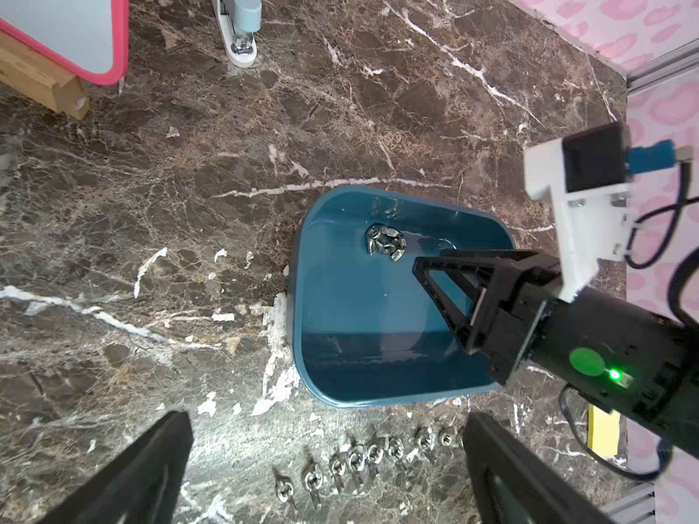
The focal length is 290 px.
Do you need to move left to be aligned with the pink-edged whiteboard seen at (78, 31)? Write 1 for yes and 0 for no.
1

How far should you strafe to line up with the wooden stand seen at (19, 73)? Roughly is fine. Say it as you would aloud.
left: seventeen centimetres

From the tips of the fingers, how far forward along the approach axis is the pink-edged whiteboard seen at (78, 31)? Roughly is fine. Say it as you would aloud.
thirteen centimetres

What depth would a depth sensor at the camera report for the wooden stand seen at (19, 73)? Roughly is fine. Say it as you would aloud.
sixteen centimetres

